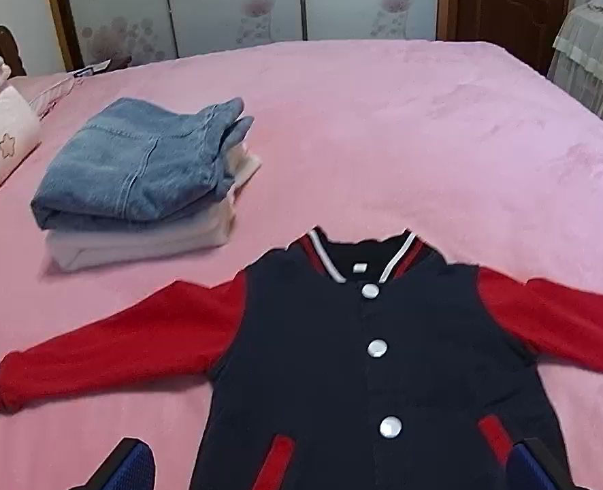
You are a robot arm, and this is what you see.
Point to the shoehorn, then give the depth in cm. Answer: I don't see any shoehorn in this image.
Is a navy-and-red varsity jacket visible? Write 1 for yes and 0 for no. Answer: 1
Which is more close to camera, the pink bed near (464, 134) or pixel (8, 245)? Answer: pixel (8, 245)
